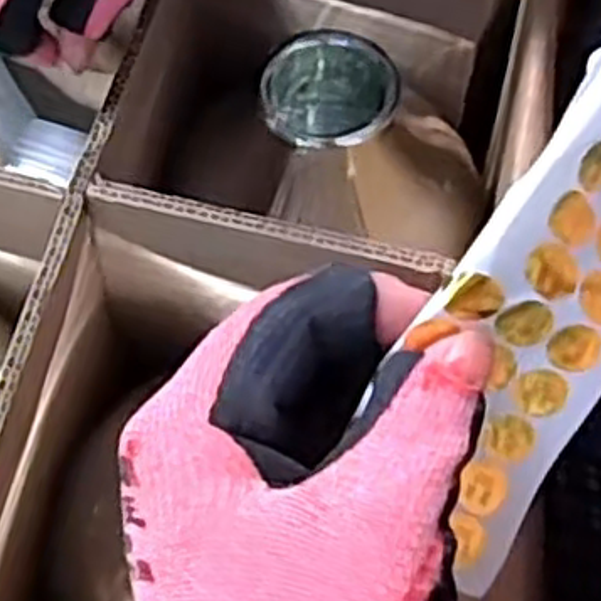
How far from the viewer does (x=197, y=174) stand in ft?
1.375

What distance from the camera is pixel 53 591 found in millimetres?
372

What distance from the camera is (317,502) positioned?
20.3 centimetres

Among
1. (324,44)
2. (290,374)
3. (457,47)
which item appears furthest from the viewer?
(457,47)

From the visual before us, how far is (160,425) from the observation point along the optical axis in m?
0.211

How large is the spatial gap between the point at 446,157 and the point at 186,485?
0.845 ft

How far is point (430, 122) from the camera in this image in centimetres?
43.3

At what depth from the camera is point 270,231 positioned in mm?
330

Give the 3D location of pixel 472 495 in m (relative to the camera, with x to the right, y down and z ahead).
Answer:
(0.039, 0.044, 0.251)

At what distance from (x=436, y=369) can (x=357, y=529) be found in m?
0.039

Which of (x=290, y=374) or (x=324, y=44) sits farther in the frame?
(x=324, y=44)

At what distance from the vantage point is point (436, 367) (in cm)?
22.0

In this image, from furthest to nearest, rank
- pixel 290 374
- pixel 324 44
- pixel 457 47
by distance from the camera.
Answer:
pixel 457 47 > pixel 324 44 > pixel 290 374

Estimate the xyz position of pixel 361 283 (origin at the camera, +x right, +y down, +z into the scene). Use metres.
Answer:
(0.012, -0.004, 0.222)

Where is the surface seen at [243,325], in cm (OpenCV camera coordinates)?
(-1.2, 0.5, 21.7)

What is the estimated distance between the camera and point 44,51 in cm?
35.2

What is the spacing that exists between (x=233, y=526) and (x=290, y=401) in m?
0.028

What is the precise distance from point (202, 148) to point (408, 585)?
10.31 inches

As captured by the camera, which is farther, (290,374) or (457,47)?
(457,47)

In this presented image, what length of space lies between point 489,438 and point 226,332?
0.071 m

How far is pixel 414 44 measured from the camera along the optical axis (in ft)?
1.449
